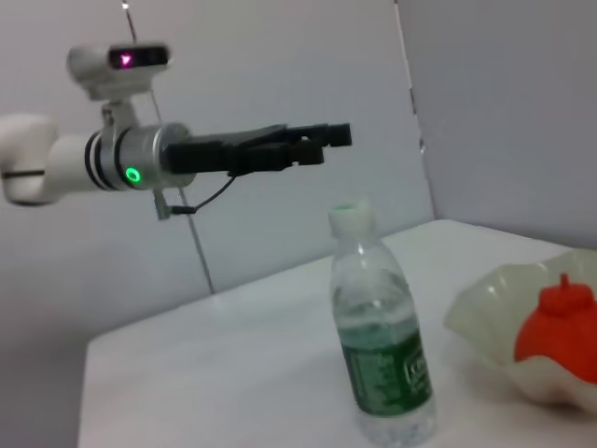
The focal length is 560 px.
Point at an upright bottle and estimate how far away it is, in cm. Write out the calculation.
Pixel: (380, 348)
Edges: (338, 335), (416, 315)
Span in pixels = √((416 - 338)² + (335 - 315)²) = 81 px
Physical span ≈ 5.7 cm
Distance = focal length × physical span / span in pixels = 560 × 5.7 / 81 = 39.4 cm
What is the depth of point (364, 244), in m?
0.40
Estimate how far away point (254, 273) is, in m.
0.90
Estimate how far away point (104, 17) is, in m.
0.76
